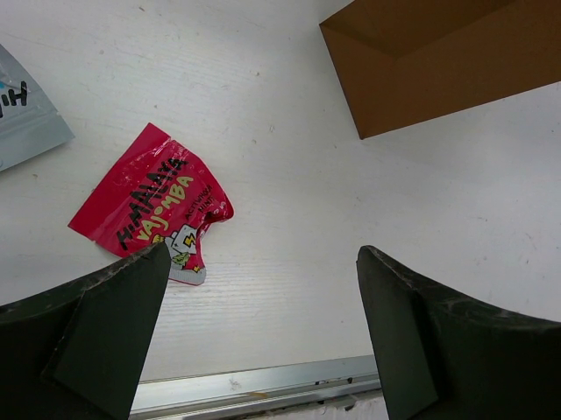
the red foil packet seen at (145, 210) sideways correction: left 83 mm
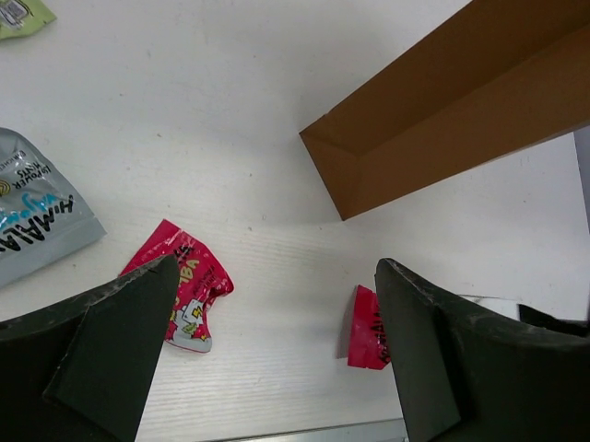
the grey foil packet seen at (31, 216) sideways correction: left 188 mm
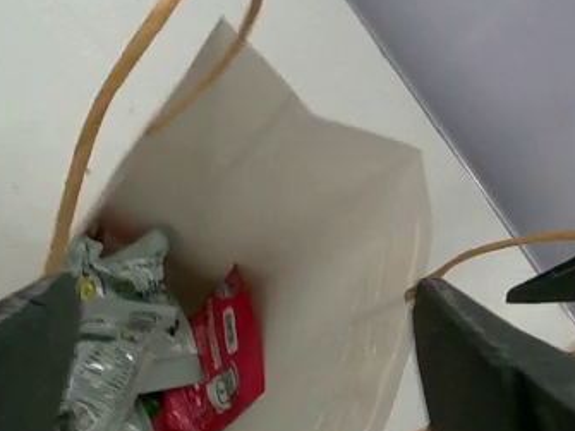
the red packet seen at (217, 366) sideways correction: left 25 mm
